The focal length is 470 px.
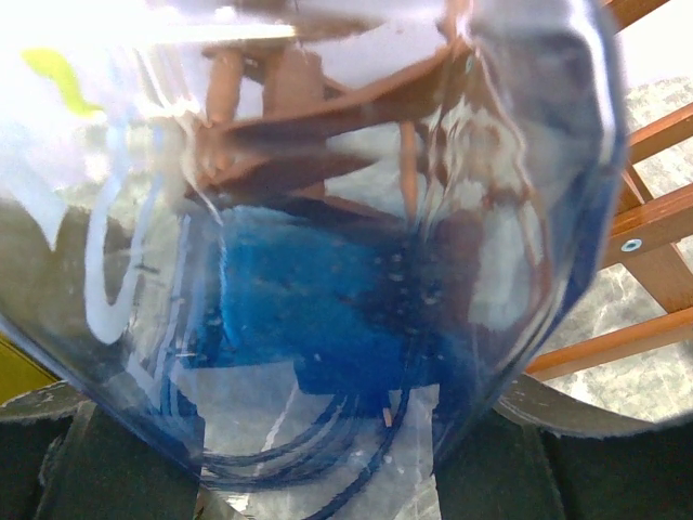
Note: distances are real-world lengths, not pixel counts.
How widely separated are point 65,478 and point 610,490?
6.2cm

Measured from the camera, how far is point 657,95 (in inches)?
19.95

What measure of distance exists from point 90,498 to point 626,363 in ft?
1.119

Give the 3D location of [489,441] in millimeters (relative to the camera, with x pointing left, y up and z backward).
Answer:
(-22, -28, -71)

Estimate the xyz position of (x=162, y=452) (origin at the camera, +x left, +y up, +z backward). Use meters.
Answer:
(0.035, -0.036, -0.087)

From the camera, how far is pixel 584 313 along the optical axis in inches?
13.34

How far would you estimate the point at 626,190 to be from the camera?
17.0 centimetres

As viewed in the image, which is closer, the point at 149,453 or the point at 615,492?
the point at 615,492

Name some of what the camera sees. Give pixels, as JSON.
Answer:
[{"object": "blue glass wine bottle", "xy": [340, 282]}]

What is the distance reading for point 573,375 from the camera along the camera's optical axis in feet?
1.015

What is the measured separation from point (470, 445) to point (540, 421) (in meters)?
0.023

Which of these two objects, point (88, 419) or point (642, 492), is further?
point (88, 419)

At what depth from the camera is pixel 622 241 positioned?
0.578 ft

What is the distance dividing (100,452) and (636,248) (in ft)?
0.617

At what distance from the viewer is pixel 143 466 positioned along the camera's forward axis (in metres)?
0.079

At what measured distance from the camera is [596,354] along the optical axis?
260mm

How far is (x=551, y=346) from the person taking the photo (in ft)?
1.053

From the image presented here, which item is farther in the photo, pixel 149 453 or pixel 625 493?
pixel 149 453
